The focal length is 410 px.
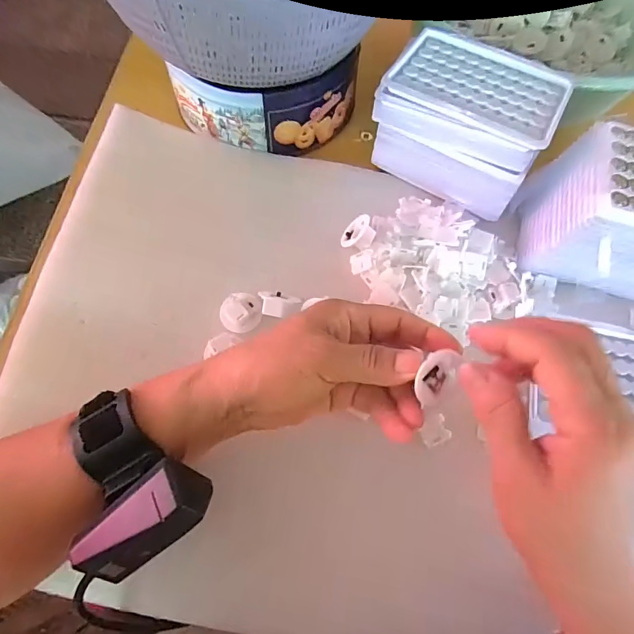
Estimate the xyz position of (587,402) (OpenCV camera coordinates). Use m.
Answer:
(0.114, 0.036, 0.174)

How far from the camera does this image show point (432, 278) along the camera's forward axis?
342mm

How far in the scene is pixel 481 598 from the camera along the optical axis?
0.27 m

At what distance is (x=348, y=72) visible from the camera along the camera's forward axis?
376 millimetres

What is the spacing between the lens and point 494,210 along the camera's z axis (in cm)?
36.0

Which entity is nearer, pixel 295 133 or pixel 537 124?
pixel 537 124

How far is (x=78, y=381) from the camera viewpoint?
0.30 m

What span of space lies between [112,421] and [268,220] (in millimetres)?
222

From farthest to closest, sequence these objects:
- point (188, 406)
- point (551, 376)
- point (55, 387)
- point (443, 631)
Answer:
point (55, 387) > point (443, 631) > point (188, 406) > point (551, 376)

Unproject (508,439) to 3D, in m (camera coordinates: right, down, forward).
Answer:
(0.088, 0.056, 0.189)

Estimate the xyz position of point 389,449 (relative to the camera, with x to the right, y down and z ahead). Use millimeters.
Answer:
(56, 102, 317)

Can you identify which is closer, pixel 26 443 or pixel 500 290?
pixel 26 443

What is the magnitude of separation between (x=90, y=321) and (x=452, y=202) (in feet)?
1.05

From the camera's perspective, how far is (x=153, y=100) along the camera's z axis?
0.45 metres

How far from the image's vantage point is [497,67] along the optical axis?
337 mm

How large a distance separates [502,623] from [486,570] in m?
0.03

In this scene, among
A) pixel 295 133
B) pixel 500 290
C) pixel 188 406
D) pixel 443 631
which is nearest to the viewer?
pixel 188 406

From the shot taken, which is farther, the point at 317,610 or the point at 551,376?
the point at 317,610

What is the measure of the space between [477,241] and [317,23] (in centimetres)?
21.2

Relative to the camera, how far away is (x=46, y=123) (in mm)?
1205

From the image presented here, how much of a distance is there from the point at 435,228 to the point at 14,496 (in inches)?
13.37

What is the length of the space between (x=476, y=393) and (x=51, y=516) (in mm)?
233

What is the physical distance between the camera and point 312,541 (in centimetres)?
29.6
